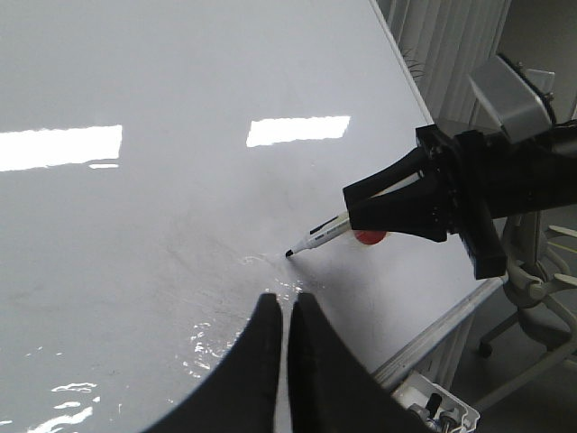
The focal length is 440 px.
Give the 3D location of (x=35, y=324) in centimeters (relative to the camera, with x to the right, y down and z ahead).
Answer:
(-14.0, 7.0, 24.8)

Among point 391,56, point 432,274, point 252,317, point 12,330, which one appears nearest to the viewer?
point 252,317

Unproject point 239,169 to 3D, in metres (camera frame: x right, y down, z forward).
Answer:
(-0.045, -0.026, 0.398)

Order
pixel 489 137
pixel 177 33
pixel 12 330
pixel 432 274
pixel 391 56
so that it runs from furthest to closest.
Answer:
1. pixel 391 56
2. pixel 432 274
3. pixel 177 33
4. pixel 489 137
5. pixel 12 330

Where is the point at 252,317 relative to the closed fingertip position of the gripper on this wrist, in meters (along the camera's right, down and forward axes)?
(-0.007, -0.007, -0.019)

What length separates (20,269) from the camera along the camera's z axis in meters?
0.254

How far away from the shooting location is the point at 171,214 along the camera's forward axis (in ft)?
1.089

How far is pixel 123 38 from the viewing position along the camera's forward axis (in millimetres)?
363

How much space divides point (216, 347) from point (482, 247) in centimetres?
19.2

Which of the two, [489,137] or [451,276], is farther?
[451,276]

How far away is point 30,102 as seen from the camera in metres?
0.295

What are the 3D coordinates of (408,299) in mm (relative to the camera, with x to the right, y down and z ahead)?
(134, 113, 498)

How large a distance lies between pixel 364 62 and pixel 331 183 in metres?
0.257

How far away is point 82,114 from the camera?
31.5cm

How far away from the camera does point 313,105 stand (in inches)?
20.46

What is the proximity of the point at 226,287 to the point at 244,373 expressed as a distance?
268mm

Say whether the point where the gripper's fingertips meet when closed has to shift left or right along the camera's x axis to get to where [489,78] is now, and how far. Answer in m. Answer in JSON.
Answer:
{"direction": "right", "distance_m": 0.126}

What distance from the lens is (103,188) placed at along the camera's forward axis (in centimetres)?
30.4

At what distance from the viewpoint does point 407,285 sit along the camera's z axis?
508mm

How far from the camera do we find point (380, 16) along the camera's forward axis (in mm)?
763

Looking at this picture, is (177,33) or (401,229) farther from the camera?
(177,33)

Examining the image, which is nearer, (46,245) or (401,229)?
(46,245)

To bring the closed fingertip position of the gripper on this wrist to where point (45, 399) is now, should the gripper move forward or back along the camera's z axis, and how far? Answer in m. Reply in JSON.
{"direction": "forward", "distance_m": 0.122}

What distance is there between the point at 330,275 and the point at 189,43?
254mm

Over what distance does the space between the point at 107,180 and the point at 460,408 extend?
0.552 metres

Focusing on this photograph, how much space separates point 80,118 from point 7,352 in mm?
157

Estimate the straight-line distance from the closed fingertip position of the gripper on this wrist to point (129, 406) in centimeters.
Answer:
19.3
